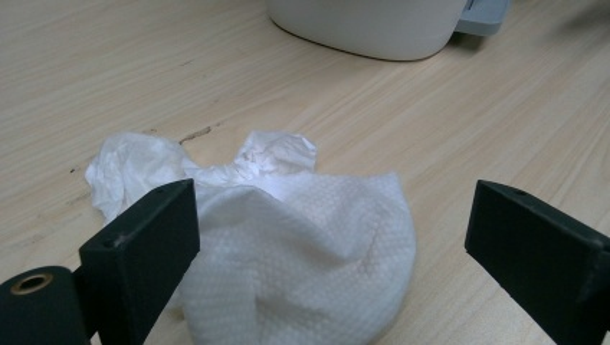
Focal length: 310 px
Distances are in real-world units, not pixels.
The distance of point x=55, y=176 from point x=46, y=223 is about 1.3 inches.
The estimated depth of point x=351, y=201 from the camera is 7.0 inches.
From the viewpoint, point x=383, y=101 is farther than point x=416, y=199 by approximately 2.0 inches.
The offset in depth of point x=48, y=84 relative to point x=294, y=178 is 2.9 inches.
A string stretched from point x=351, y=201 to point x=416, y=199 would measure 1.5 inches.
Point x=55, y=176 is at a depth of 7.5 inches.
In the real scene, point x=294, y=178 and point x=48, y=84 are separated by 8.8 inches, point to point.
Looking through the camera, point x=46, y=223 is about 6.7 inches away.
